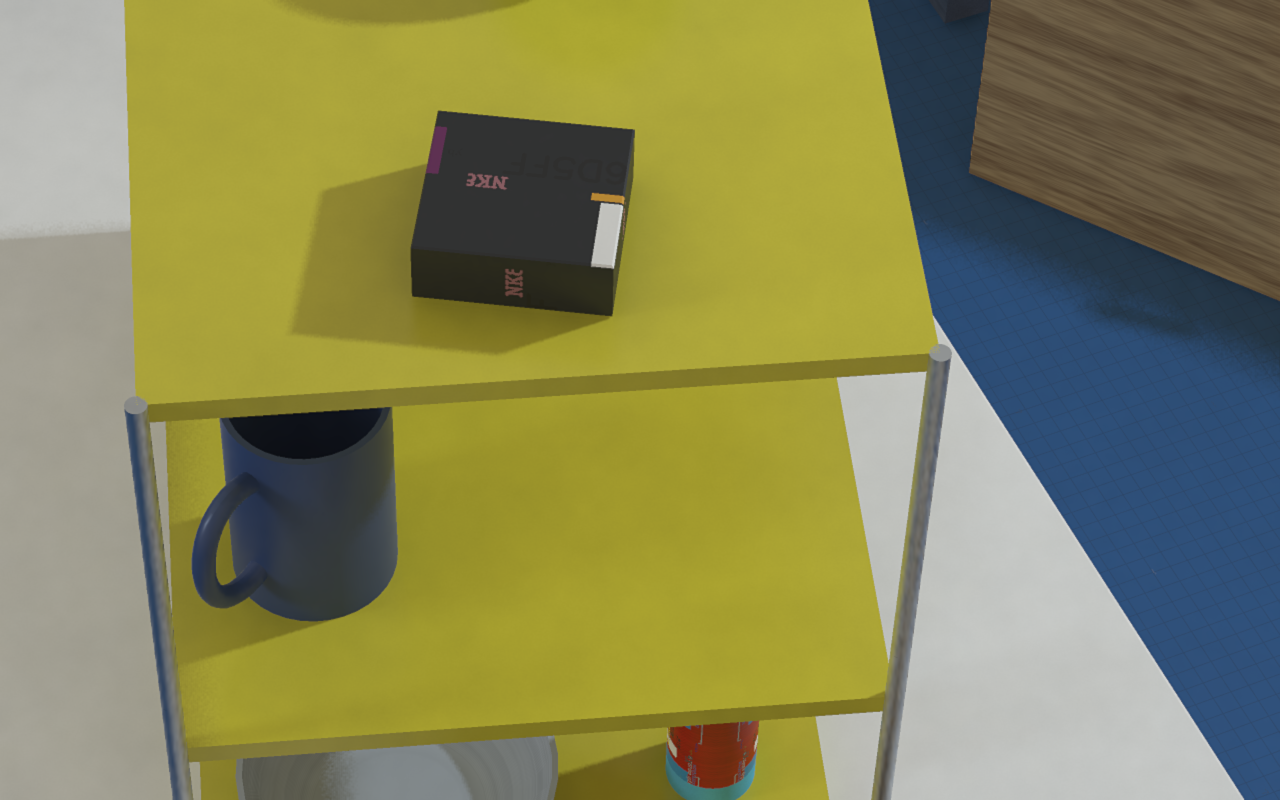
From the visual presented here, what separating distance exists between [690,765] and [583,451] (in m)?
0.20

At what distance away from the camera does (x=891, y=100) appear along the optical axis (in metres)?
3.04

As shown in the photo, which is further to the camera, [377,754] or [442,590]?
[377,754]

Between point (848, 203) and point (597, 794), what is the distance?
1.509 ft

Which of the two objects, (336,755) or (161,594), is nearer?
(161,594)

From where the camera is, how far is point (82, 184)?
83.23 inches

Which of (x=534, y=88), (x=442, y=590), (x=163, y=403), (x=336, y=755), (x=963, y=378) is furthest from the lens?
(x=963, y=378)

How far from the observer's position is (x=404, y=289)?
4.779 feet

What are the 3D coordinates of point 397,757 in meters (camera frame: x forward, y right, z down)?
(1.856, -0.118, 0.174)

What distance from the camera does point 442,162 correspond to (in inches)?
57.48

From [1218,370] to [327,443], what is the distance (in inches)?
53.03

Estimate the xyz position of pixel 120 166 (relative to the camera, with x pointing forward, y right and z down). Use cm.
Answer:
(212.4, -29.0, -13.0)

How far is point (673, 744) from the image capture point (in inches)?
71.92

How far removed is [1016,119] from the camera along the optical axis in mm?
2919

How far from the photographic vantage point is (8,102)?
215.3 cm

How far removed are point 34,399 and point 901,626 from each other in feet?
2.05

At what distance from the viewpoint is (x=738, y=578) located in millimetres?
1654

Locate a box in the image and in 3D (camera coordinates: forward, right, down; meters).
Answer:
(523,213), at (1.444, -0.044, -0.071)
